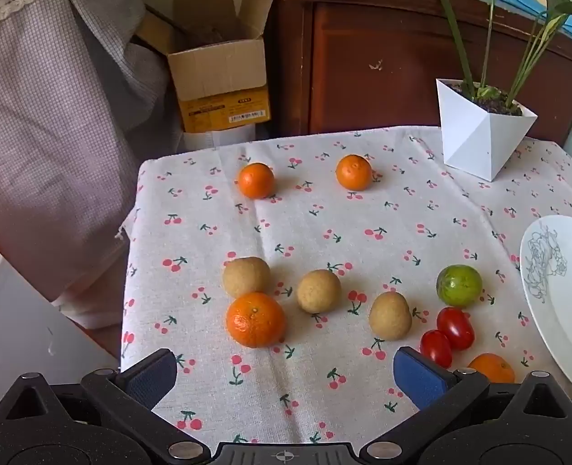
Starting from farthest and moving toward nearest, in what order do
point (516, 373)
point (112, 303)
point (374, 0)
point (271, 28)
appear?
point (112, 303) → point (271, 28) → point (374, 0) → point (516, 373)

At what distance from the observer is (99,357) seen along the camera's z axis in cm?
36.6

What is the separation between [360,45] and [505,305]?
26.8 centimetres

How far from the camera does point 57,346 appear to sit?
291mm

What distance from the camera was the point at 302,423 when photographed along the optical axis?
16.1 cm

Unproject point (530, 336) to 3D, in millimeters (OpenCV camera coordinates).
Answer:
(181, 71, 193)

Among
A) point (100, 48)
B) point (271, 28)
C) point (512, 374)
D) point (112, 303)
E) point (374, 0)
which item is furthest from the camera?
point (112, 303)

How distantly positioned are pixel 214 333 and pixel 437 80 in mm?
326

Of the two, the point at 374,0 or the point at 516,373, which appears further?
the point at 374,0

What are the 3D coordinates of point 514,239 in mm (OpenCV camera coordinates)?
(208, 1, 259)

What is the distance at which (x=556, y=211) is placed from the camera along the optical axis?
29.2 centimetres

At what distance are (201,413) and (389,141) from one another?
0.327m

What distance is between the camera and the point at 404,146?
35.7 cm

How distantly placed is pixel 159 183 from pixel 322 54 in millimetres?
199

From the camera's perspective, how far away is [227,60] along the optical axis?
401 millimetres

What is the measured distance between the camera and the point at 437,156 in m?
0.349

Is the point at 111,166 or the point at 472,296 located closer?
the point at 472,296

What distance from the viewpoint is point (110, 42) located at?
0.981ft

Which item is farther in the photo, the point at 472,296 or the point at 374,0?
the point at 374,0

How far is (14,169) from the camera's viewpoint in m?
0.307

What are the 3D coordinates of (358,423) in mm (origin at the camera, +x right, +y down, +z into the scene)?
(40, 103, 160)

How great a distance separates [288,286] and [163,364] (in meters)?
0.118

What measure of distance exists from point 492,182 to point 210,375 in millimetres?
338
